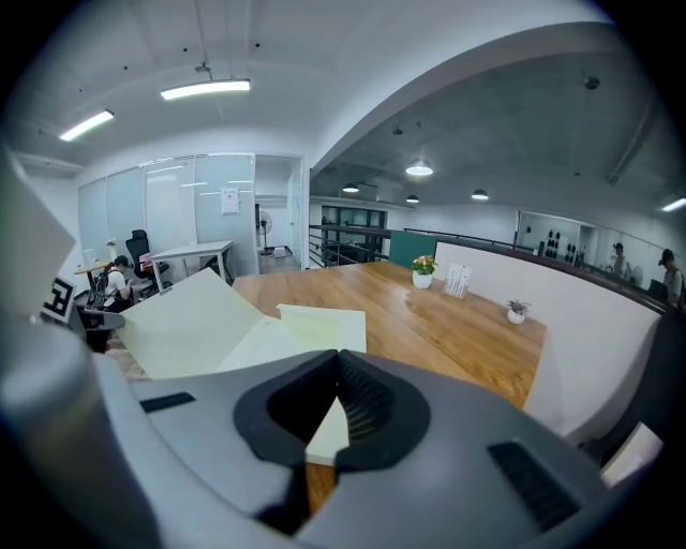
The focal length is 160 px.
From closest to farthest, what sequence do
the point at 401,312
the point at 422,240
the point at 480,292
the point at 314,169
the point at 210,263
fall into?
the point at 401,312, the point at 480,292, the point at 422,240, the point at 210,263, the point at 314,169

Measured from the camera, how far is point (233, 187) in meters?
2.447

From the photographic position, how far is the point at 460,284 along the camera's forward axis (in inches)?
23.01

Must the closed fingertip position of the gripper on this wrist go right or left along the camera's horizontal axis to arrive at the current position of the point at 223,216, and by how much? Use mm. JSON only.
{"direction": "left", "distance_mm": 2143}

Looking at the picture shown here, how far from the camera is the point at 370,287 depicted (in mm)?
697

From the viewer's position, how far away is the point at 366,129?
1.486 metres

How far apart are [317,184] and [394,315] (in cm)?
514.9

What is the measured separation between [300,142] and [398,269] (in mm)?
3218

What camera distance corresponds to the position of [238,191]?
98.90 inches

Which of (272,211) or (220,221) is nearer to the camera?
(220,221)

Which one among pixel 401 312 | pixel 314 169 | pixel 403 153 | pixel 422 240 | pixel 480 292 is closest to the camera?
pixel 401 312

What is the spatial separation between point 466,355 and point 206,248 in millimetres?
2677

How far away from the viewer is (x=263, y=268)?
11.735 feet

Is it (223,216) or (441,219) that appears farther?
(441,219)

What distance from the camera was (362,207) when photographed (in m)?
5.399

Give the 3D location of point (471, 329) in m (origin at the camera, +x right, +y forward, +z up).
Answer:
(0.390, 0.392, -0.177)

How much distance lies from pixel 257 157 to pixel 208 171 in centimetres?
104.9

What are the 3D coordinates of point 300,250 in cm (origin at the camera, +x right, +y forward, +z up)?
(-85.4, 337.0, 43.4)

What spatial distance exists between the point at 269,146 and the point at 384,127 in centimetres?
236.8

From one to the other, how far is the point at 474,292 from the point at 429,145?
419.4 cm

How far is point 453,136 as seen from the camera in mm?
2455

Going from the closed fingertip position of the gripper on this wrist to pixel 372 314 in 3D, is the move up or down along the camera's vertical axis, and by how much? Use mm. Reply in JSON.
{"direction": "down", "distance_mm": 86}

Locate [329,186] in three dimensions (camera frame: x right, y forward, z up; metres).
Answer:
(-0.357, 4.809, 2.701)

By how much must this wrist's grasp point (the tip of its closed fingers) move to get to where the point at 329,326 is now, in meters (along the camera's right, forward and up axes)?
(-0.018, 0.240, -0.070)

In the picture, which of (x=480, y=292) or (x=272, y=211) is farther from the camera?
(x=272, y=211)

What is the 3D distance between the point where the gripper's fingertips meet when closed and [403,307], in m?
0.493

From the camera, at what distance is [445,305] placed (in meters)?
0.539
